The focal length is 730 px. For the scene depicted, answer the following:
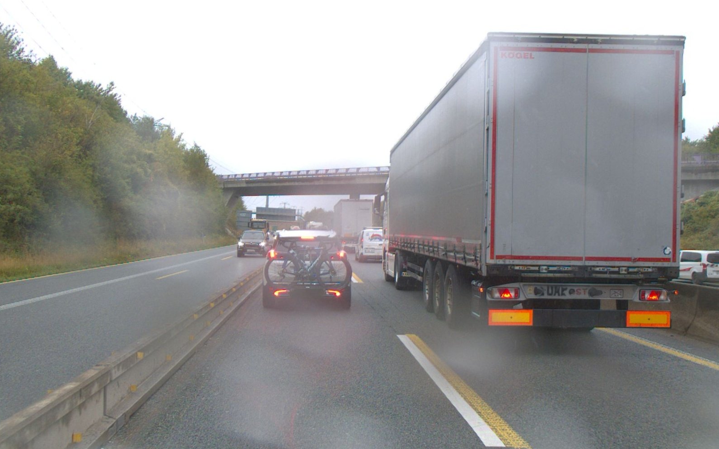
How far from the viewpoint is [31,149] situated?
39.7 metres

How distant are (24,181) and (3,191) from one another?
99 centimetres

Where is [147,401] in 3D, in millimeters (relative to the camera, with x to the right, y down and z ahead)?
(-1827, 1452, 6215)

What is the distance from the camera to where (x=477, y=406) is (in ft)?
21.5

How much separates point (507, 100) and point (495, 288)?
2254mm

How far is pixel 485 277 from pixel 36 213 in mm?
29724

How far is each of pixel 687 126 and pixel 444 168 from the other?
307 centimetres

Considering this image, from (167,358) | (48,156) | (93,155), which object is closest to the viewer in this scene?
(167,358)

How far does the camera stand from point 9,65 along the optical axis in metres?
38.3

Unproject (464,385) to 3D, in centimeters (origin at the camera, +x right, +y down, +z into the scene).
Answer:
(107, 156, 740)

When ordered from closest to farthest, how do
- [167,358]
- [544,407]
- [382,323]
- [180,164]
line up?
1. [544,407]
2. [167,358]
3. [382,323]
4. [180,164]

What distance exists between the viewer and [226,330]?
37.0 ft

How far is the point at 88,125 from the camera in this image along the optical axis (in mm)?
56165

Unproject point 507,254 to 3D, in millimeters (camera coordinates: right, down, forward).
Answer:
(1843, 354, 9137)

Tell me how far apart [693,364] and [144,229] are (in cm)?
4885

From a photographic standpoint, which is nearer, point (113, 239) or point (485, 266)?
point (485, 266)

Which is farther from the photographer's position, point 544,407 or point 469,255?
point 469,255

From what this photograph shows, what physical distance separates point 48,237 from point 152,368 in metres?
30.6

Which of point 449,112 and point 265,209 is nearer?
point 449,112

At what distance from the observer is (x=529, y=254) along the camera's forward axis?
917 cm

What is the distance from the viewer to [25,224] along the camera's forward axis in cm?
3366

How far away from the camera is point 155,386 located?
6.66 m

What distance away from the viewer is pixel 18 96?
3874 cm
